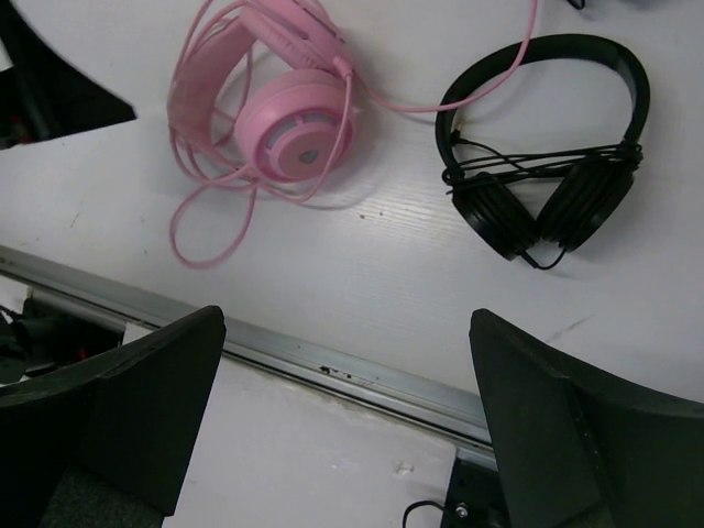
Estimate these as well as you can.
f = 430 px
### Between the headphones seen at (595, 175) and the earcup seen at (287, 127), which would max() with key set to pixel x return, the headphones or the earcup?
the headphones

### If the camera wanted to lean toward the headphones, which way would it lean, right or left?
right

